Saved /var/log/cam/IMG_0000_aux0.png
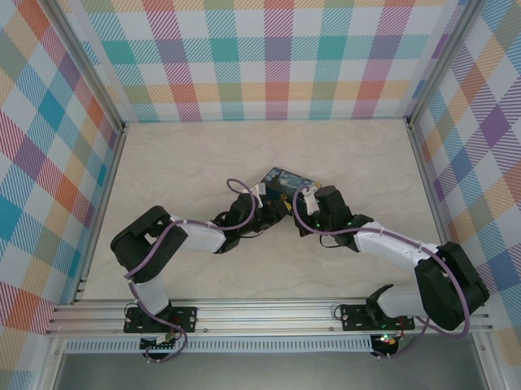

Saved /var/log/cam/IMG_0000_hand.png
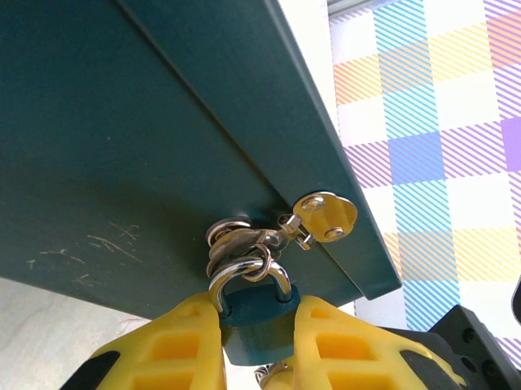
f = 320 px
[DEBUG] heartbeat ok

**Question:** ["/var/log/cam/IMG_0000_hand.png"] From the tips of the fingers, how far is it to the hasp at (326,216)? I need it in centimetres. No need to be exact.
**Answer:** 4 cm

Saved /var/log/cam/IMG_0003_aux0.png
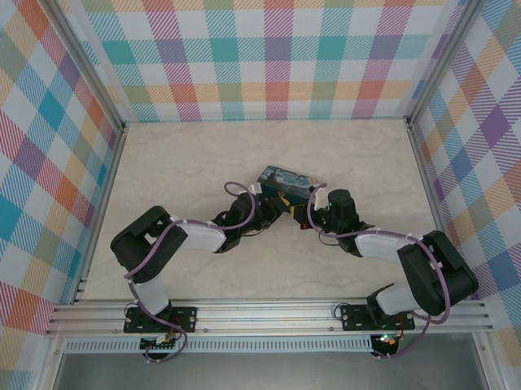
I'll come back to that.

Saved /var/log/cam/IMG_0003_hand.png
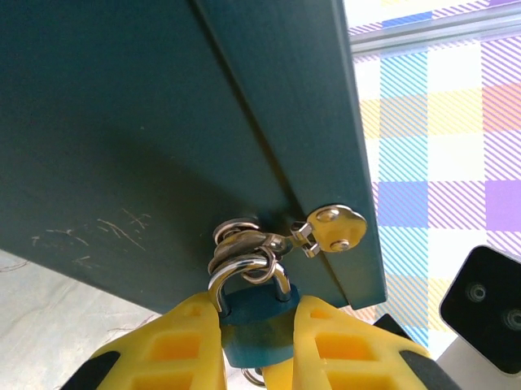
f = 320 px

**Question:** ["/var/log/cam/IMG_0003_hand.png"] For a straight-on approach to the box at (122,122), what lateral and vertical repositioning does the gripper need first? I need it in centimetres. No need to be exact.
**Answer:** left: 2 cm, up: 6 cm

